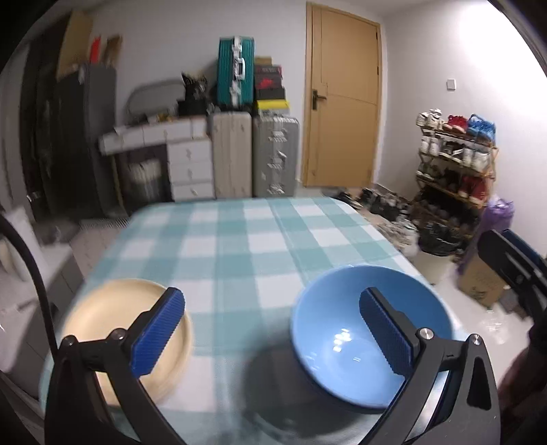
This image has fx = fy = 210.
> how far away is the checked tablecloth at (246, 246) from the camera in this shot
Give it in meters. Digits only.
0.444
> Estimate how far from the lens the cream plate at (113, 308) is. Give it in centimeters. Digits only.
23.5
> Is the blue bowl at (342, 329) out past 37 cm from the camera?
no
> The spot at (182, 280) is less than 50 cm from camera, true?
yes
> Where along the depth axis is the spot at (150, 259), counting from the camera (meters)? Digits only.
0.384
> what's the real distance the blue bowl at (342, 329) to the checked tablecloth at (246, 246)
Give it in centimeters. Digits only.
27.1
